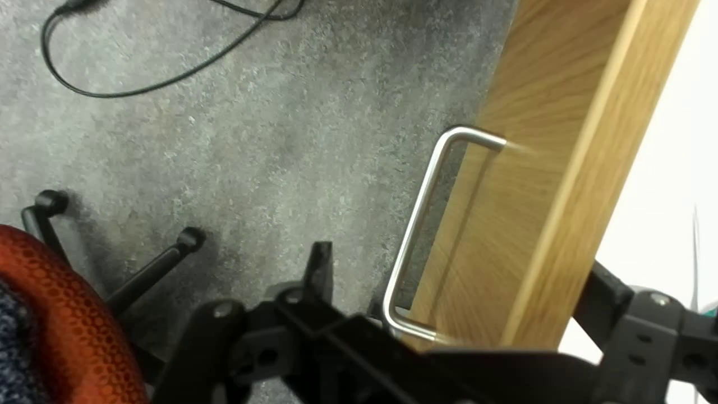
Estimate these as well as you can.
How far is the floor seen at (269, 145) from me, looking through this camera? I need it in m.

It's 0.955 meters away.

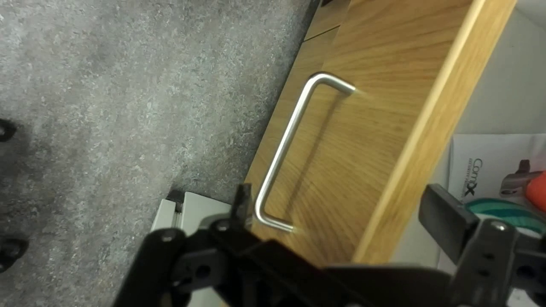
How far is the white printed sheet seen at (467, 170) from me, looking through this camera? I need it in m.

It's 0.291 meters away.

